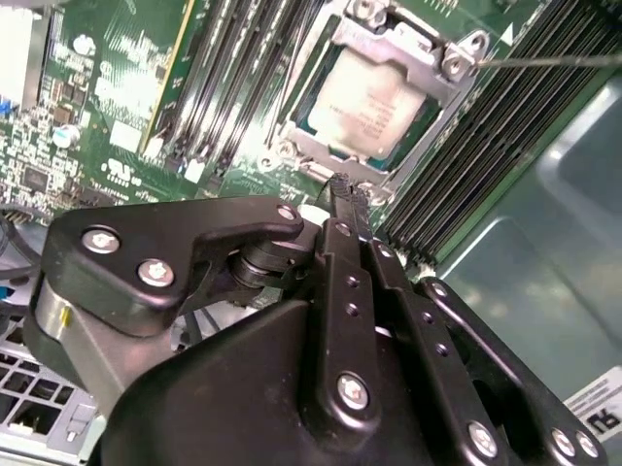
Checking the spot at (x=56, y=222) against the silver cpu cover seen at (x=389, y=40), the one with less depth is the spot at (x=56, y=222).
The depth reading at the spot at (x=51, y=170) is 7.8 in.
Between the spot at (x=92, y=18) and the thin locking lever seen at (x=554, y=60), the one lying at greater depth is the spot at (x=92, y=18).
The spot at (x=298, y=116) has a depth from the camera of 7.0 in.
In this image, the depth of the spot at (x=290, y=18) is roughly 6.2 in.
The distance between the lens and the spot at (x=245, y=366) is 2.6 in.
